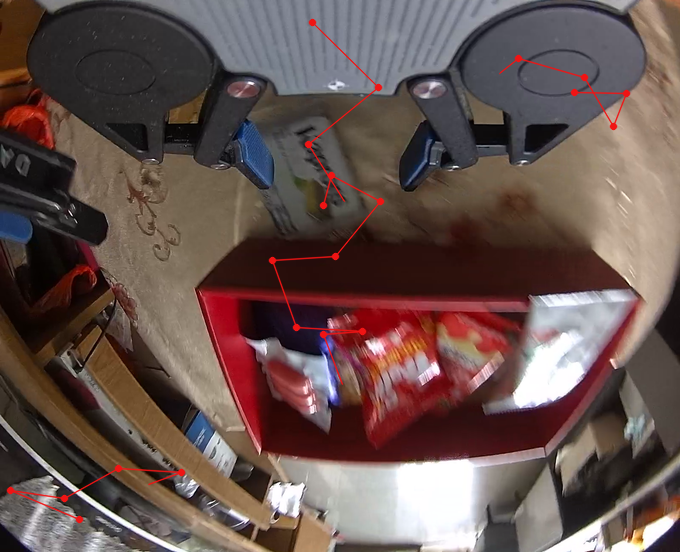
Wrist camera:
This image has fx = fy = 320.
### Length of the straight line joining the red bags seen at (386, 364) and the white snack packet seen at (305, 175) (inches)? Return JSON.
{"result_in": 5}

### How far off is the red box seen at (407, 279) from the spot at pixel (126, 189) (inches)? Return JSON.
{"result_in": 9}

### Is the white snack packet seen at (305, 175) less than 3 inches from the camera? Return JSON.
{"result": false}

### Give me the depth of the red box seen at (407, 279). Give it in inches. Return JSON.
{"result_in": 6}

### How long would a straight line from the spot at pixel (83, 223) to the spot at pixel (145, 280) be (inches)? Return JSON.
{"result_in": 6}

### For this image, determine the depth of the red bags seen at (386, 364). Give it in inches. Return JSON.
{"result_in": 8}

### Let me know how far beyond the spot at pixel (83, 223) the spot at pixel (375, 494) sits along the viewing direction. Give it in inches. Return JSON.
{"result_in": 35}

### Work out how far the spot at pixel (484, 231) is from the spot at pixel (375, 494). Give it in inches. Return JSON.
{"result_in": 50}

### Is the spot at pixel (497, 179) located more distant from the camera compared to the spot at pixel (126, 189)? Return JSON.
{"result": false}

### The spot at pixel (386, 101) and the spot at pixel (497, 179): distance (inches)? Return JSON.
{"result_in": 3}

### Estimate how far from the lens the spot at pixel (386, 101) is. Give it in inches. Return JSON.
{"result_in": 7}

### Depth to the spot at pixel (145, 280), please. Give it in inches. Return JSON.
{"result_in": 10}

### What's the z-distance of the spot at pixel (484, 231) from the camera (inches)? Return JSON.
{"result_in": 8}

